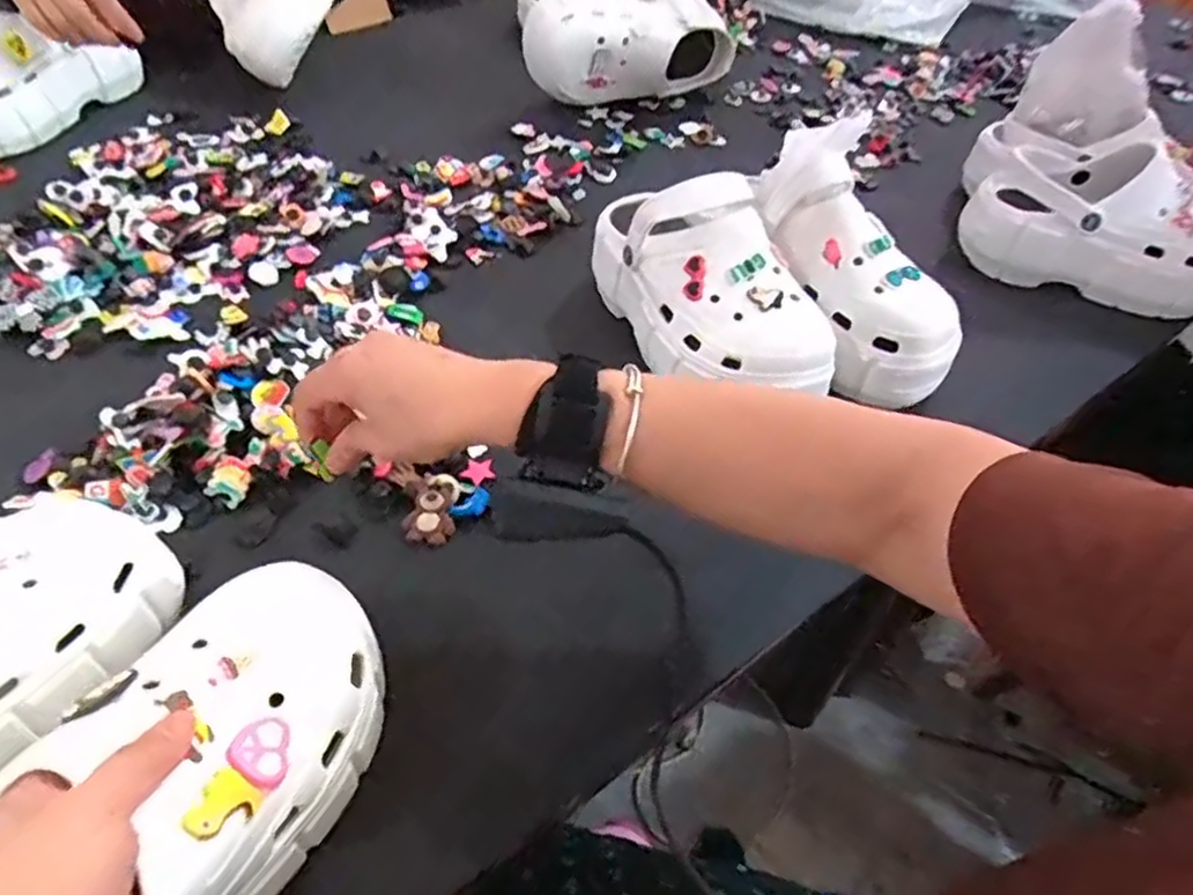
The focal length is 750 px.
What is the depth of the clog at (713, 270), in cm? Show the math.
Edges: (605, 307), (820, 308)
True size ≈ 17.2 cm
Apparent size = √((820 - 605)² + (308 - 307)²) = 215 px
Depth = focal length · true size / apparent size = 750 · 17.2 / 215 = 60.0 cm
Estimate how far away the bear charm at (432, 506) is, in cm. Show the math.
Edges: (433, 476), (433, 546)
True size ≈ 4.7 cm
Apparent size = 546 - 476 = 70 px
Depth = focal length · true size / apparent size = 750 · 4.7 / 70 = 50.4 cm
